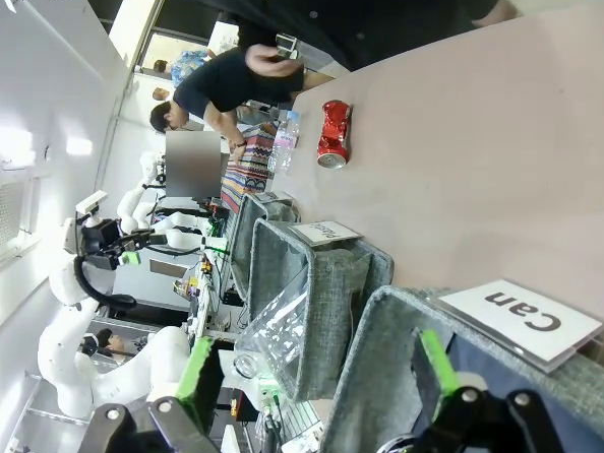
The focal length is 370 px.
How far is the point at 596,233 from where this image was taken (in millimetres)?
208

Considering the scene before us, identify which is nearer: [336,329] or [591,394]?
[591,394]

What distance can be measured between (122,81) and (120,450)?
5890 millimetres

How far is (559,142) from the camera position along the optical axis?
0.822ft

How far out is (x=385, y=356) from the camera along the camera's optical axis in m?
0.350

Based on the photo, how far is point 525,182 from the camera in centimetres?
28.3

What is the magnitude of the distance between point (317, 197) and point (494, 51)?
1.528 feet

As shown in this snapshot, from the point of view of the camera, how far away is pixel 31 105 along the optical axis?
2393mm

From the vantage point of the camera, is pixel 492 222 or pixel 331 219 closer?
pixel 492 222

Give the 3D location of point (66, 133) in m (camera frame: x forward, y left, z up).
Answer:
(3.328, 2.554, 1.023)

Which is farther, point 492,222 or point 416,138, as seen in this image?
point 416,138

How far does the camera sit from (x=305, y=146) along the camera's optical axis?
0.872 m

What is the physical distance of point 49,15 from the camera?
6.894 ft

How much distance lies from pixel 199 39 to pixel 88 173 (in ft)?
8.896

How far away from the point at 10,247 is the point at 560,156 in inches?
142.63

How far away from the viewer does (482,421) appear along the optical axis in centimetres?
8.6

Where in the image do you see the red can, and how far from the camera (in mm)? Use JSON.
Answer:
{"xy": [335, 135], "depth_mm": 639}

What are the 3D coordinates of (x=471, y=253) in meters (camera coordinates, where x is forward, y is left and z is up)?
(0.332, -0.165, -0.026)
